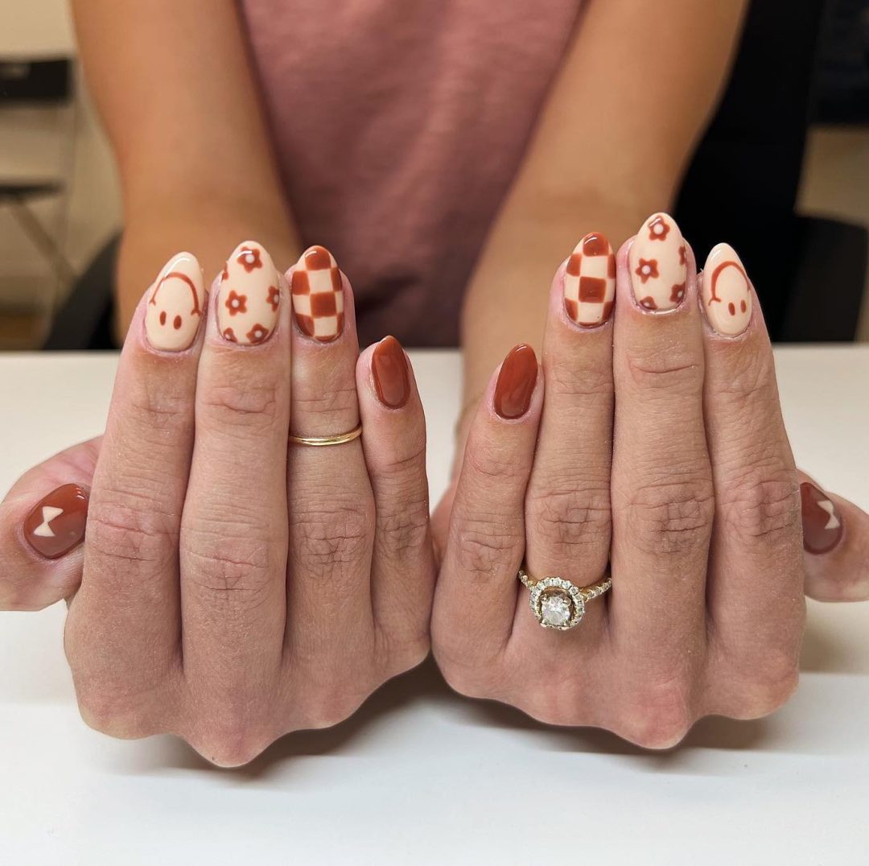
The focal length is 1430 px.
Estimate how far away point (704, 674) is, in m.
0.277
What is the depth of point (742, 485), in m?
0.266
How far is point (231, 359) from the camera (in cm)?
25.2
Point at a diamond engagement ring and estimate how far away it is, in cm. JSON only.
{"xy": [561, 599], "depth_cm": 27.0}
